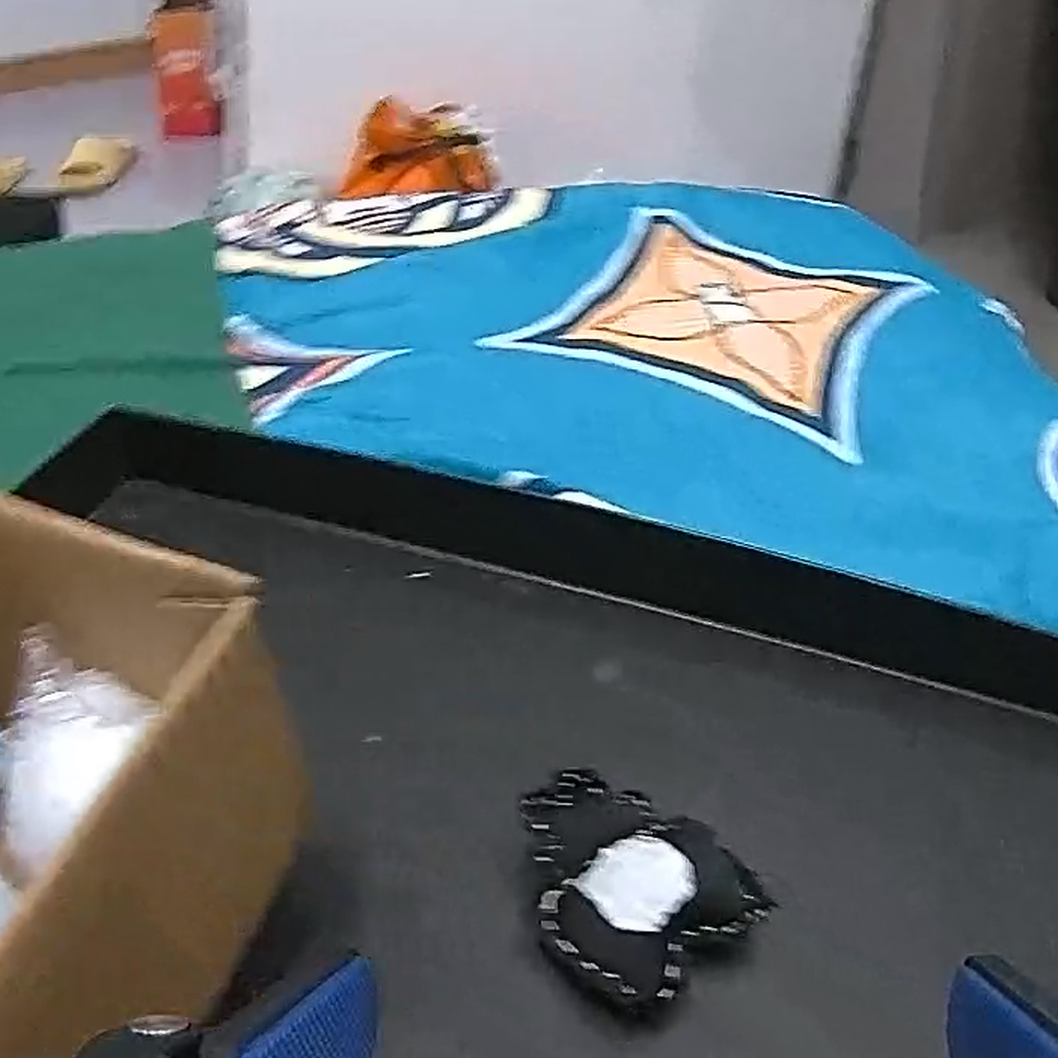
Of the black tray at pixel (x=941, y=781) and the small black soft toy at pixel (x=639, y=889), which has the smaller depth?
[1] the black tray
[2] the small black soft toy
2
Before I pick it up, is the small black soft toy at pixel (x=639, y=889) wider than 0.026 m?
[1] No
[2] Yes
2
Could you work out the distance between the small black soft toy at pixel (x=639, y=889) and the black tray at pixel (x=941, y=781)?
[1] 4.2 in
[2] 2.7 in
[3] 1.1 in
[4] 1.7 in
1
